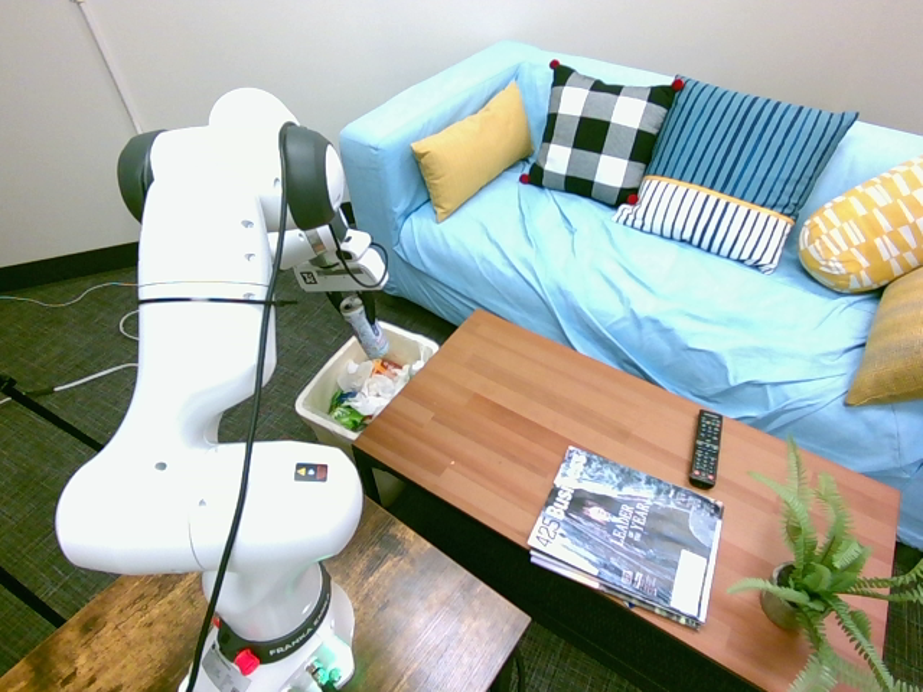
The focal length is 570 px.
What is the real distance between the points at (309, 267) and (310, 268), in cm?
0.6
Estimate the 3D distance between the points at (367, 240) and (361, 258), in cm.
3.9
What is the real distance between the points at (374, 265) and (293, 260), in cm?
17.3
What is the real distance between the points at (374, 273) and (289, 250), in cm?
18.7
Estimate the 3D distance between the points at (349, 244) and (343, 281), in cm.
9.3
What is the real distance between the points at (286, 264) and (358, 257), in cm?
14.6
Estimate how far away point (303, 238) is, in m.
0.95
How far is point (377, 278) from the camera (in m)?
1.10
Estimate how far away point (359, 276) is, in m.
1.11
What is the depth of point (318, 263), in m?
1.08
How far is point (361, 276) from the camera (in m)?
1.11
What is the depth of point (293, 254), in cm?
95.3
